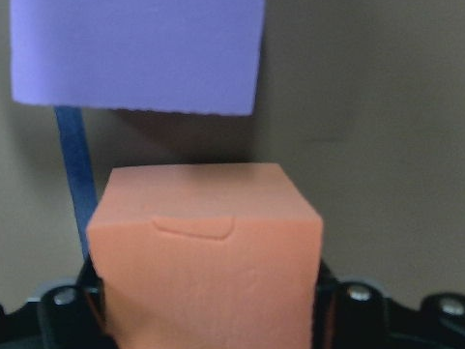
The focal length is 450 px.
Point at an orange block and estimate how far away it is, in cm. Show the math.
Position in the image: (205, 251)
Edges: (96, 268), (317, 268)
Span in the image = 317 − 96 = 221 px
Actual span ≈ 5.4 cm
Distance = focal length × actual span / span in the image = 450 × 5.4 / 221 = 11.0 cm
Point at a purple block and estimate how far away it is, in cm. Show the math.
Position in the image: (138, 3)
Edges: (11, 8), (263, 12)
Span in the image = √((263 − 11)² + (12 − 8)²) = 252 px
Actual span ≈ 5.9 cm
Distance = focal length × actual span / span in the image = 450 × 5.9 / 252 = 10.5 cm
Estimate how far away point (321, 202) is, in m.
0.181
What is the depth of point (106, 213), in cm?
11.4
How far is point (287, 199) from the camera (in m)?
0.120
